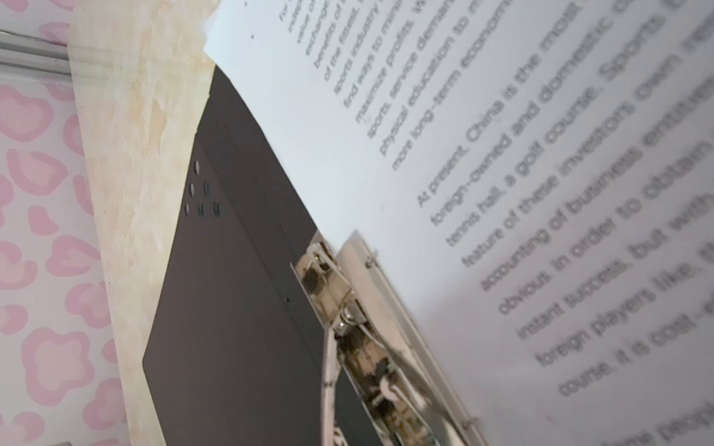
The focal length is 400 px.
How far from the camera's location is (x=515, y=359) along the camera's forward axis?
0.295ft

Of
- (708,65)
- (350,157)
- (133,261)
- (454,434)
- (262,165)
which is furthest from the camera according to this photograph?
(133,261)

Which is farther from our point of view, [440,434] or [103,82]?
[103,82]

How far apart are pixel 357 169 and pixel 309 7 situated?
2.25 inches

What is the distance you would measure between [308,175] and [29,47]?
57.3 cm

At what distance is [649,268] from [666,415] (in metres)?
0.025

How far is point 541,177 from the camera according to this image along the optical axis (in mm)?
87

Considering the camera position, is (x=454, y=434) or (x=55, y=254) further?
(x=55, y=254)

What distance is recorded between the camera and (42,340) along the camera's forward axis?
1.491 feet

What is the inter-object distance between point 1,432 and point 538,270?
0.592 metres

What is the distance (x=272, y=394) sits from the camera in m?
0.171

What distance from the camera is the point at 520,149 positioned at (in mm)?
90

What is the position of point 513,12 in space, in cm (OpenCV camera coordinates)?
(3.2, -4.0, 9.2)

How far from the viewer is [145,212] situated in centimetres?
30.2

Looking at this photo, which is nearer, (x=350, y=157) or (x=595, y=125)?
(x=595, y=125)

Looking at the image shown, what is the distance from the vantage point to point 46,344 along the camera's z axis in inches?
17.92

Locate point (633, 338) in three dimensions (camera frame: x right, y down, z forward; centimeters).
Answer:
(5.0, 2.0, 7.5)

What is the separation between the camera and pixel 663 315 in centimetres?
7.2

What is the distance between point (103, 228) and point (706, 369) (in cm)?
48.2

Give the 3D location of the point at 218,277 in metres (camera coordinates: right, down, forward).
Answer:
(-0.075, 0.028, 0.208)

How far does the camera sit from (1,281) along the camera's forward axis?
445mm

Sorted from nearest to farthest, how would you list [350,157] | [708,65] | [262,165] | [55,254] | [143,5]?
[708,65] < [350,157] < [262,165] < [143,5] < [55,254]

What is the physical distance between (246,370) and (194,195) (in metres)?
0.098
